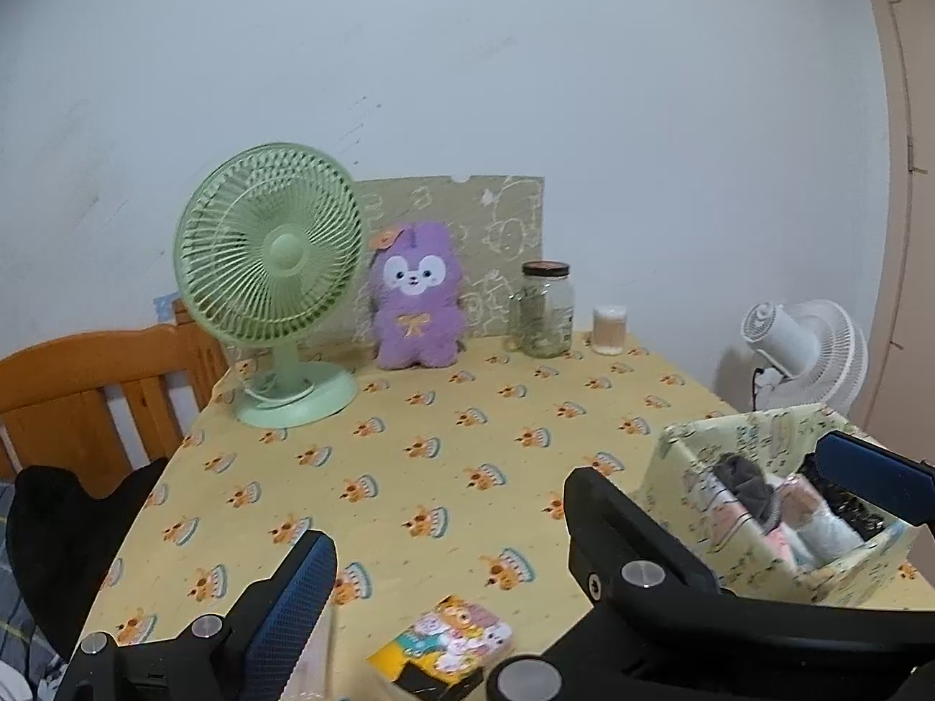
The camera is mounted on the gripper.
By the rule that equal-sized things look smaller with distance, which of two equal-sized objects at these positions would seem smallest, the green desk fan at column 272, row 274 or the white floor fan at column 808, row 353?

The white floor fan.

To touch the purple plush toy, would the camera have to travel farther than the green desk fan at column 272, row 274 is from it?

Yes.

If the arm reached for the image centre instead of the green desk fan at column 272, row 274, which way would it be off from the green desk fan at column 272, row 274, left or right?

Right.

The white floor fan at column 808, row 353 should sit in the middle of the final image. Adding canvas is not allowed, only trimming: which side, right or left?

Left.

